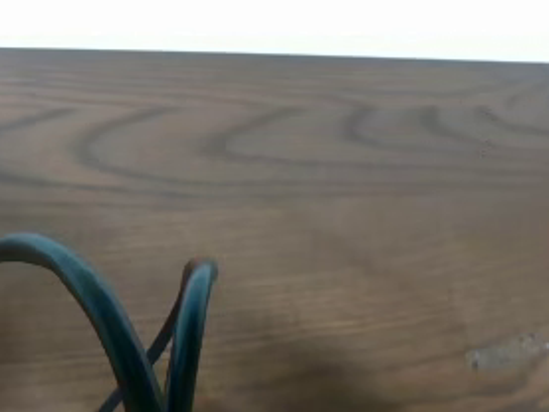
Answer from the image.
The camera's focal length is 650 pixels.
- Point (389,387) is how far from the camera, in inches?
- That's 17.7 in.
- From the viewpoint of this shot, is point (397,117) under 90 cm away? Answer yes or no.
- yes
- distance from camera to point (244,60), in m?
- The depth is 0.583 m.
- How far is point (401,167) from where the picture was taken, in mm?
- Roughly 584 mm.
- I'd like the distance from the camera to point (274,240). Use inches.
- Somewhere near 19.0 in.
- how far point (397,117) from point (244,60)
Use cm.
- It's about 14.9 cm.
